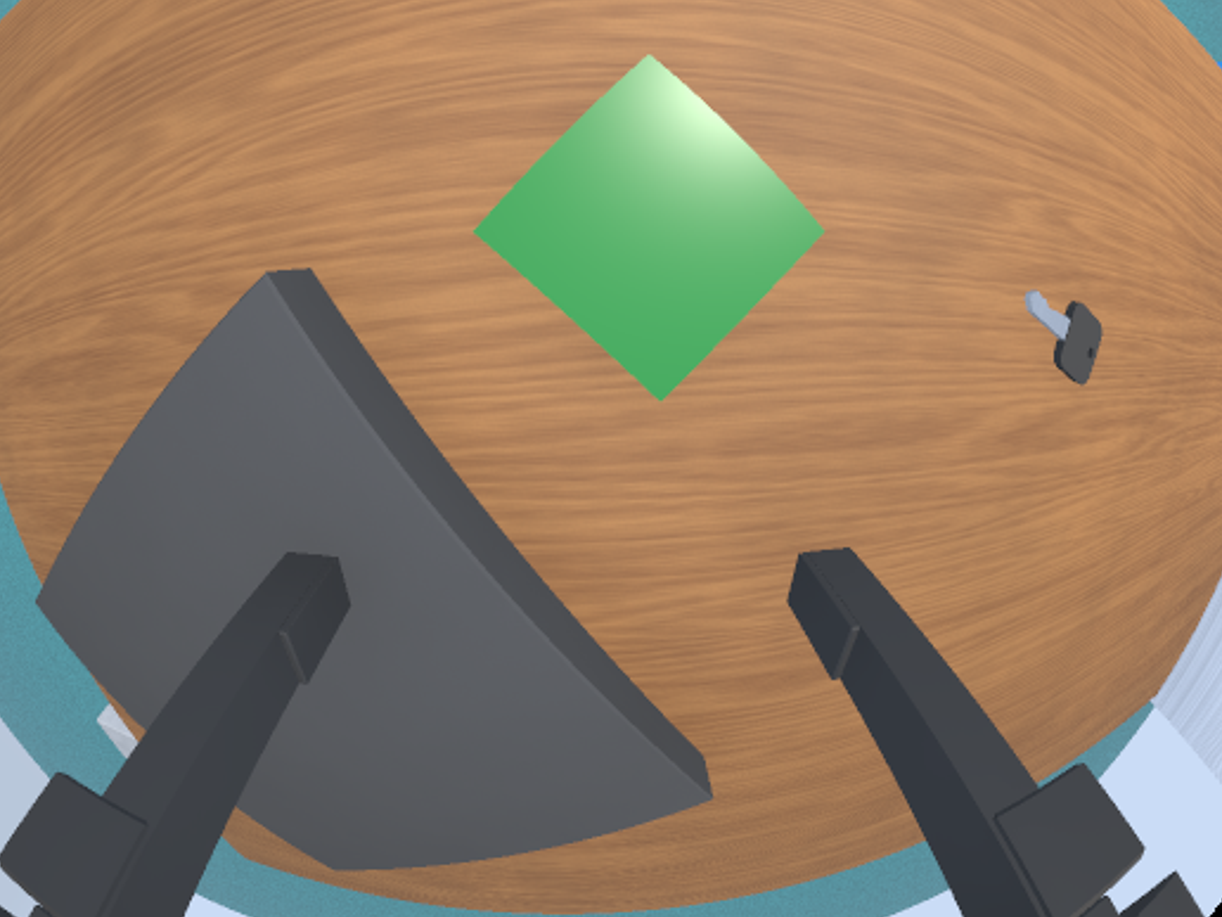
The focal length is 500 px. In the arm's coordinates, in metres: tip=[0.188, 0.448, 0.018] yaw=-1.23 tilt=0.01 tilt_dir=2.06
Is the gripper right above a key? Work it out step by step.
Key: at (1069, 335)
Where the gripper would land: (569, 541)
Gap right in the picture ≈ 0.163 m
Gap up in the picture ≈ 0.062 m
Picture right, in the arm's axes = (cos(yaw), sin(yaw)) = (cos(-1.23), sin(-1.23)) = (0.334, -0.942)
Picture up, in the arm's axes = (-sin(yaw), cos(yaw)) = (0.942, 0.334)
Move = gap right × picture right + gap up × picture up = 0.163 × (0.334, -0.942) + 0.062 × (0.942, 0.334) = (0.113, -0.133) m
New position = tip + move = (0.188, 0.448) + (0.113, -0.133) = (0.301, 0.315) m
Distance to move = √(0.113² + (-0.133)²) = 0.175 m
Lined up (within 0.02 m)? 0.175 ≥ 0.02, so no
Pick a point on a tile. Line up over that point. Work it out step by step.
Tile: at (652, 226)
Where the gripper would land: (569, 541)
Gap right in the picture ≈ 0.018 m
Gap up in the picture ≈ 0.077 m
Picture right, in the arm's axes = (cos(yaw), sin(yaw)) = (cos(-1.23), sin(-1.23)) = (0.334, -0.942)
Picture up, in the arm's axes = (-sin(yaw), cos(yaw)) = (0.942, 0.334)
Move = gap right × picture right + gap up × picture up = 0.018 × (0.334, -0.942) + 0.077 × (0.942, 0.334) = (0.079, 0.009) m
New position = tip + move = (0.188, 0.448) + (0.079, 0.009) = (0.267, 0.457) m
Distance to move = √(0.079² + 0.009²) = 0.080 m
Lined up already (within 0.02 m)? 0.080 ≥ 0.02, so no
